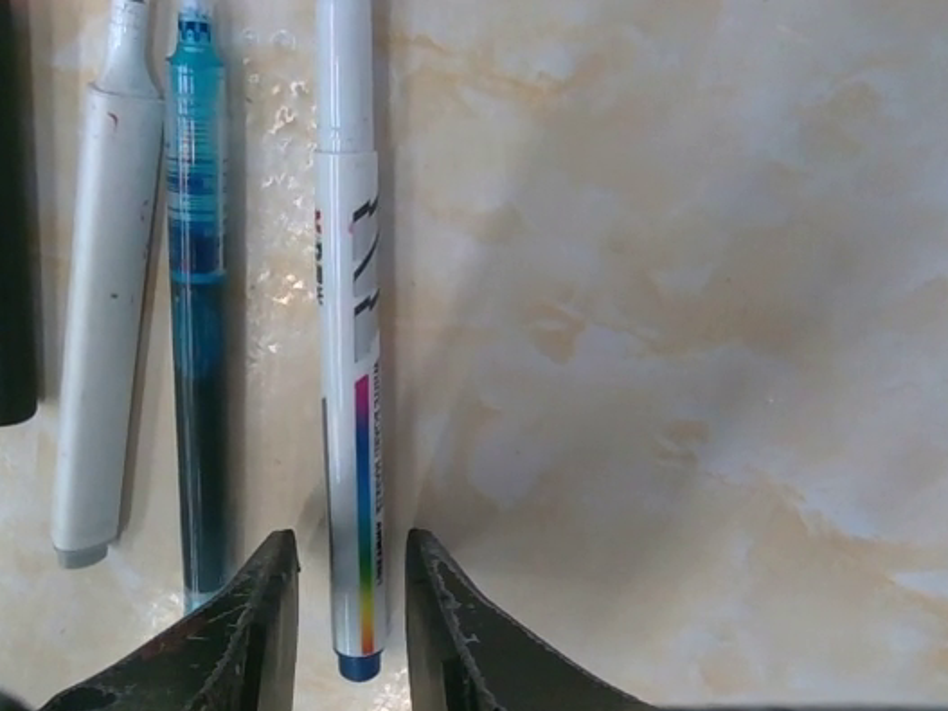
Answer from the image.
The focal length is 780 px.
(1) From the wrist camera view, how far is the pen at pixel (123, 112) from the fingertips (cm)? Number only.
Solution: 8.4
